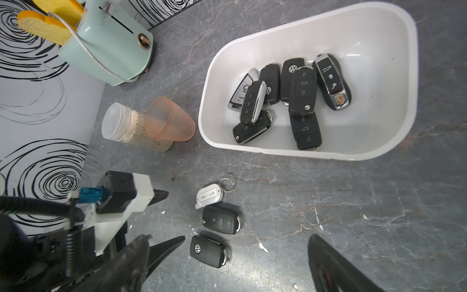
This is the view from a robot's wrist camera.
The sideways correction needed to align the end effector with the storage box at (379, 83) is 18.7 centimetres to the right.
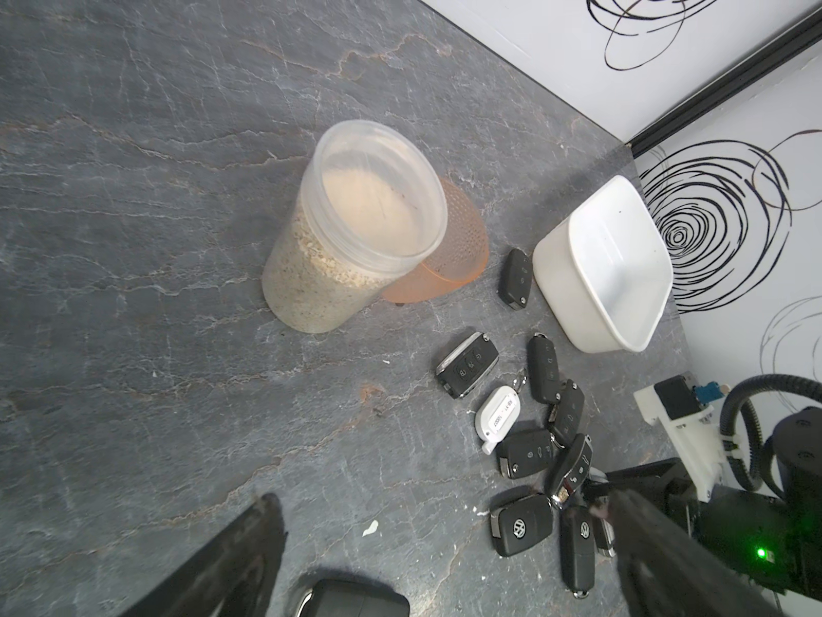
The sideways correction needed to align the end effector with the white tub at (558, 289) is 12.5 centimetres to the right.
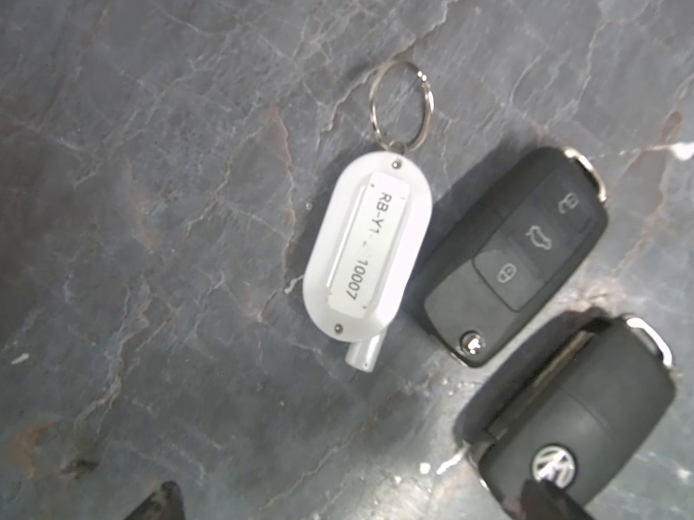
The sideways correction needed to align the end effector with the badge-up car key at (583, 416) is 6.7 centimetres to the right.
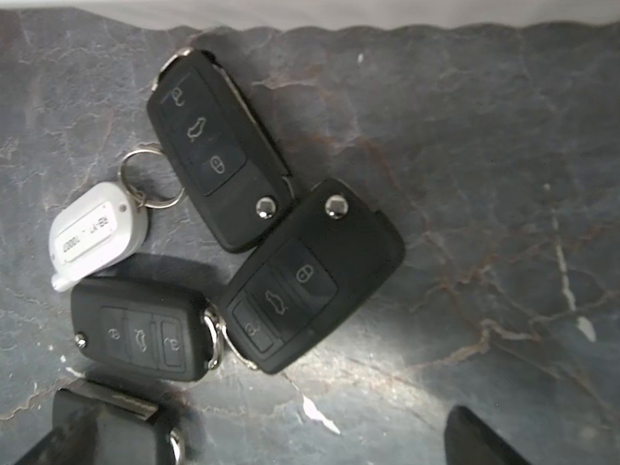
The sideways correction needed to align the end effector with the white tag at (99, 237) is 7.2 centimetres to the left.
